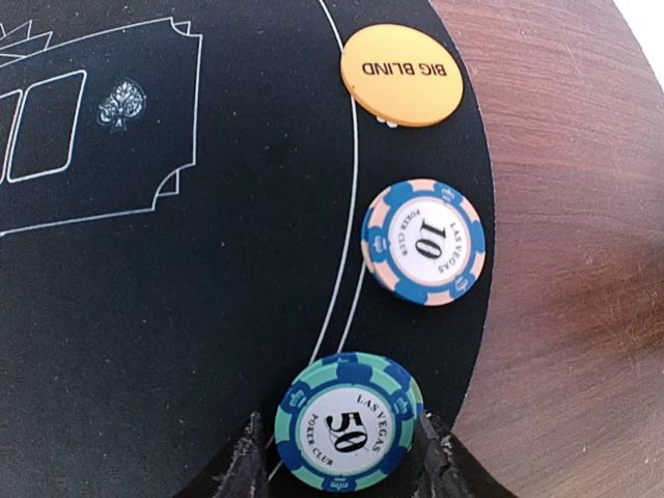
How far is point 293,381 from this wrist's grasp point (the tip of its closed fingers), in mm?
22

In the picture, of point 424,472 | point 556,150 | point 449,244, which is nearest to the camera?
point 424,472

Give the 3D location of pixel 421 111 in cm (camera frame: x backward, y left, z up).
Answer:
(-11.8, -3.0, 4.8)

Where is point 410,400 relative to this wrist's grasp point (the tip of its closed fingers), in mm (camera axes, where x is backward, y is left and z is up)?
(-1, -19, 10)

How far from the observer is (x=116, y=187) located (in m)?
0.100

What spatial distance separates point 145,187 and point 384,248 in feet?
0.258

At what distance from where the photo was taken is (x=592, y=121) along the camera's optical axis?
144mm

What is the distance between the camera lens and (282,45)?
119 mm

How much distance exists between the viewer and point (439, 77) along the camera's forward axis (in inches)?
4.82

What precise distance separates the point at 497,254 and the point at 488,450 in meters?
0.073

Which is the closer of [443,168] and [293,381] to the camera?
[293,381]

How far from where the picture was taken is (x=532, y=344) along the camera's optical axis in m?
0.115

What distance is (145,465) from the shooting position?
0.085m

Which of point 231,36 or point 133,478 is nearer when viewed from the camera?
point 133,478

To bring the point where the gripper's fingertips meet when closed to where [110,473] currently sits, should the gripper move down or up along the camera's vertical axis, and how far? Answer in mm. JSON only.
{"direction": "down", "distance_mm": 20}

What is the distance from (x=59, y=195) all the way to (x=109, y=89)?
4.4cm

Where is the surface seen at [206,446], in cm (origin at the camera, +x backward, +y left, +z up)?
(-9.0, 4.0, -6.1)

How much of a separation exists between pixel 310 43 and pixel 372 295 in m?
0.097

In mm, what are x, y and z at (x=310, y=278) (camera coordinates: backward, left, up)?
(-105, 8, -10)

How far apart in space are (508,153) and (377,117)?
0.057 meters

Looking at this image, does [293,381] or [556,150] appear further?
[556,150]

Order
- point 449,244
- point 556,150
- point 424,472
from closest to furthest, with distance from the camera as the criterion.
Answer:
point 424,472
point 449,244
point 556,150

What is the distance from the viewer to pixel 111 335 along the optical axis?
0.092 metres

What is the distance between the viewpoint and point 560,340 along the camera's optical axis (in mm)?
117

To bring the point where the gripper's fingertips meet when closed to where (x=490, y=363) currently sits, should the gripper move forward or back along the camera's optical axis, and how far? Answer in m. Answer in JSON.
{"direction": "forward", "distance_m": 0.019}

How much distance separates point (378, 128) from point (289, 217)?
0.146ft

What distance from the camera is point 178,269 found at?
9.9cm
